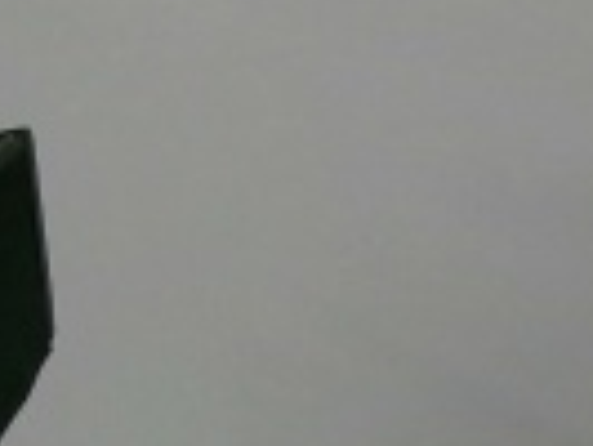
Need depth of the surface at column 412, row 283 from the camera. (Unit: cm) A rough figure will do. Approximately 25 cm
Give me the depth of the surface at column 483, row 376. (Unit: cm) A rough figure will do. Approximately 23 cm
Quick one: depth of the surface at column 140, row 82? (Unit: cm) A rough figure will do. Approximately 32 cm
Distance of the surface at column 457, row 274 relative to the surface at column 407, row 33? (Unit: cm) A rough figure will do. Approximately 10 cm
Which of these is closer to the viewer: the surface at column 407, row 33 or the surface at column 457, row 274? The surface at column 457, row 274
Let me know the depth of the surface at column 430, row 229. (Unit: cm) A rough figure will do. Approximately 26 cm
